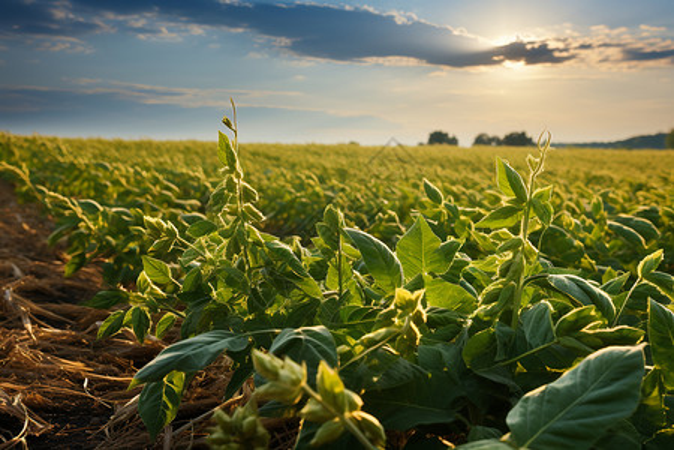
**Question:** Straight-line distance, the plant stem @ (526, 234) to the green leaf @ (190, 354) (centimetres)?
**Answer:** approx 40.7 centimetres

**Question:** What's the physical length of the green leaf @ (190, 354) (centimetres)?
**Answer:** Approximately 12.8 centimetres.

**Question:** How much distance separates the camera from the plant stem @ (526, 234) (centimetres)?
**Answer:** Roughly 93.6 centimetres from the viewpoint.

